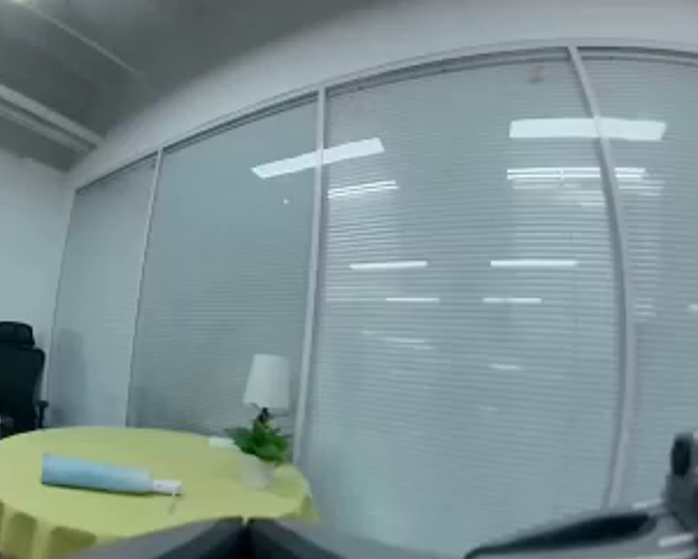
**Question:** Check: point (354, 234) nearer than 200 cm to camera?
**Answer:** yes

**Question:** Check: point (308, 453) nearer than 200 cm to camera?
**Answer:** yes

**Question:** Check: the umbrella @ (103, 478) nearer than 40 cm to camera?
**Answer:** no

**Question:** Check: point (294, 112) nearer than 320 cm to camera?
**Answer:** yes

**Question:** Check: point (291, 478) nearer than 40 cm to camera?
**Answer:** no

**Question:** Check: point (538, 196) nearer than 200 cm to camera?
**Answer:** yes

